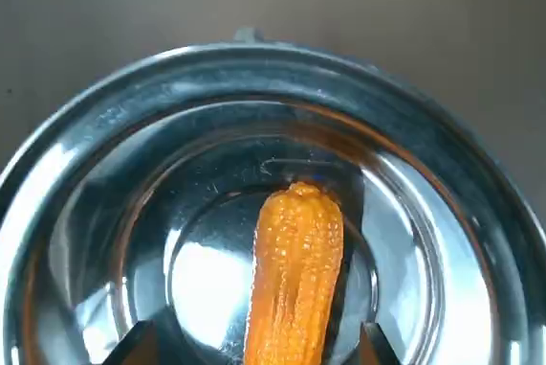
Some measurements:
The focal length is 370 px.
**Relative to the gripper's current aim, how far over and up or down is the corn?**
1.5 cm right and 0.9 cm up, then it's aligned.

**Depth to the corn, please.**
18.4 cm, roughly.

